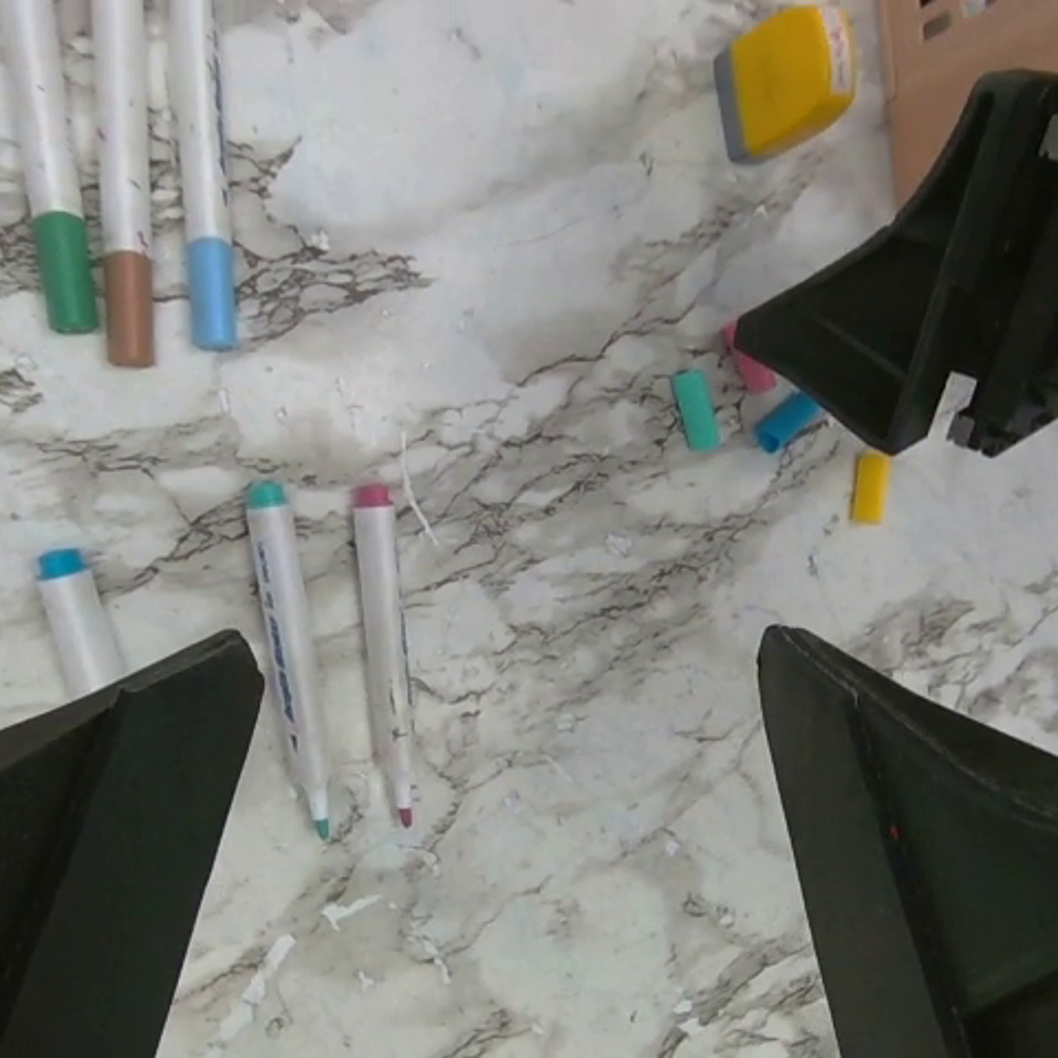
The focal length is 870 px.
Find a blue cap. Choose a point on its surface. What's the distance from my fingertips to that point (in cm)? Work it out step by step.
Where the fingertips would meet: at (506, 648), depth ≈ 14.9 cm
Blue cap: at (210, 254), depth ≈ 24.7 cm
Ahead = object depth − fingertip depth = 24.7 − 14.9 = 9.8 cm
Right of the fingertips ≈ -9.0 cm
Down from the fingertips ≈ -10.1 cm
Straight-line distance = √(ahead² + right² + down²) = √(9.8² + (-9.0)² + (-10.1)²) = 16.7 cm
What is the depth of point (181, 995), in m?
0.26
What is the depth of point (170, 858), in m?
0.12
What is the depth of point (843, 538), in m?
0.38
